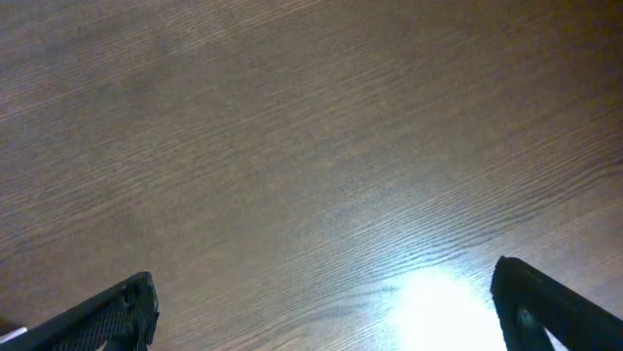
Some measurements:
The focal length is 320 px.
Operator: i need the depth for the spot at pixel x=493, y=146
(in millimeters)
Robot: 315
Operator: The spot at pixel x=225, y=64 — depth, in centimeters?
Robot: 27.7
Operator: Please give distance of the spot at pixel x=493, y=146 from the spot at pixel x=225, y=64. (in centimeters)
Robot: 27.0
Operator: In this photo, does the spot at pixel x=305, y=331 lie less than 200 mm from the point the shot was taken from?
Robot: Nope.
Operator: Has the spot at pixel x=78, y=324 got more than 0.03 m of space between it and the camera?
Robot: Yep.
